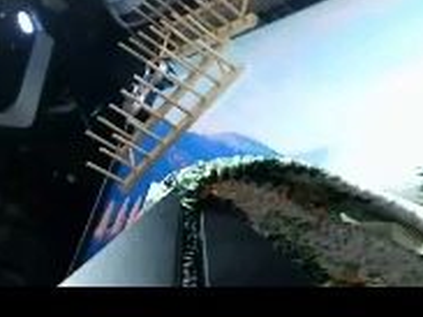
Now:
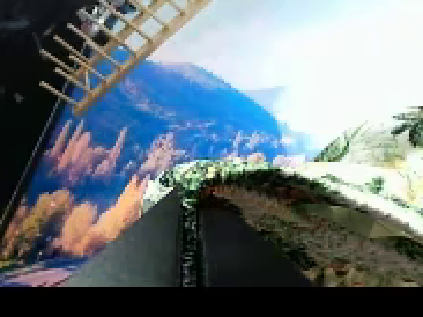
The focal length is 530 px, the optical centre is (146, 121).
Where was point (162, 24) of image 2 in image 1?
[200, 96]
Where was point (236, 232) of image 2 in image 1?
on the gripper
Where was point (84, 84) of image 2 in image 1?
[128, 161]
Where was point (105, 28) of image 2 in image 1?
[145, 106]
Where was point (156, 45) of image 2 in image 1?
[195, 117]
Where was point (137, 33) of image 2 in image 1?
[176, 107]
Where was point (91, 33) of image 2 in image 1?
[133, 111]
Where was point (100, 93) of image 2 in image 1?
[144, 169]
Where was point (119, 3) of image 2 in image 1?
[157, 80]
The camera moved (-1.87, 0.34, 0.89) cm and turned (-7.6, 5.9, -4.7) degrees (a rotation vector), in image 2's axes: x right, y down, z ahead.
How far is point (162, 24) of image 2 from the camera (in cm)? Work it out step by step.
Same point in image 1: (200, 96)
Lens distortion: small
Corrected for the turn = (200, 96) rotated by (7.6, -5.9, 4.7) degrees = (150, 27)
Parallax in x = 150 - 162 = -12 px
Pixels from centre = 150 - 146 = 4 px
Depth = (focal length × move right - pixels from centre × move ahead) / parallax = (530 × (-1.87) - 4 × 0.89) / (-12) = (-991.1 - 3.56) / (-12) = -994.66 / (-12) = 82.9 cm
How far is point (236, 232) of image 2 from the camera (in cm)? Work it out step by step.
Same point in image 1: it moves with the camera, so can't triangulate
Estimated depth ≈ 12.8 cm
